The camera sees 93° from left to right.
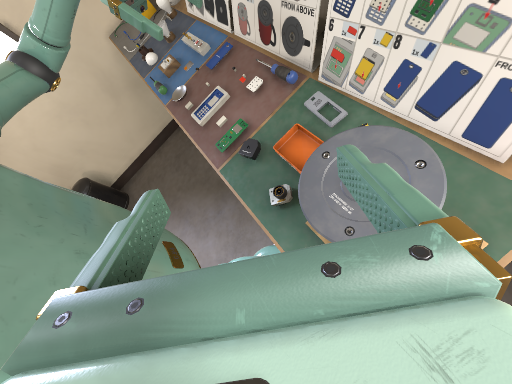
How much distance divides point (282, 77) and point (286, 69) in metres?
0.022

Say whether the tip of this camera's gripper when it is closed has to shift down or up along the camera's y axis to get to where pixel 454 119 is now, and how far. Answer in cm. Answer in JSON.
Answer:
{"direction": "up", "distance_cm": 12.0}

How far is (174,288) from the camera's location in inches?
2.53

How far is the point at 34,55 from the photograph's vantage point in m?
0.525

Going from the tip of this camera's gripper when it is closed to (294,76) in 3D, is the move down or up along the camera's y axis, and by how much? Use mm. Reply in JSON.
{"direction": "up", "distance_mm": 304}

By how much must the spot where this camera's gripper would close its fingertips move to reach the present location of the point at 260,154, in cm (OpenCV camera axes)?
(1.7, -9.3, 48.7)

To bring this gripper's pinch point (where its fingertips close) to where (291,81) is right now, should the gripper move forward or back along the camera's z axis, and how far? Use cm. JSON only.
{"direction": "forward", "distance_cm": 50.6}

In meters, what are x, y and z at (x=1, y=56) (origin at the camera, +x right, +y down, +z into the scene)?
(-1.442, -0.768, 1.372)

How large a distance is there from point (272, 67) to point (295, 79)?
94 millimetres

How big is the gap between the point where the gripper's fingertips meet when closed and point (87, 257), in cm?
26.0

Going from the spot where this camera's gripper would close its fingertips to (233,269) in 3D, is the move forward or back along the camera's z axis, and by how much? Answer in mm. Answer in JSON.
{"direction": "back", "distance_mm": 88}

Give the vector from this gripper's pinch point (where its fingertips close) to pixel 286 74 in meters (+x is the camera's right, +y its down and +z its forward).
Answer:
(0.088, -0.313, 0.506)

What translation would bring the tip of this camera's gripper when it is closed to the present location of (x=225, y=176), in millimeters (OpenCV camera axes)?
(-79, -36, 516)

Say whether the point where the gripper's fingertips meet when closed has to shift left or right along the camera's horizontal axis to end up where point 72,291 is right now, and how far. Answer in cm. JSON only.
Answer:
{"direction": "left", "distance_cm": 6.0}

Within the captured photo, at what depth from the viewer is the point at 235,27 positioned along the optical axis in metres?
0.871

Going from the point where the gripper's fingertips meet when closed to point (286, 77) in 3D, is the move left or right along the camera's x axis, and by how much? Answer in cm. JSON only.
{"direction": "right", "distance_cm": 8.8}

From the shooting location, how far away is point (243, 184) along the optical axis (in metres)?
0.630

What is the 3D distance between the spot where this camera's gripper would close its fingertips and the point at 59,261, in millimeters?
254

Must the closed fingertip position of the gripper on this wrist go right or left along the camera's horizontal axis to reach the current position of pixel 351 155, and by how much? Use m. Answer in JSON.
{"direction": "right", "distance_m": 0.056}
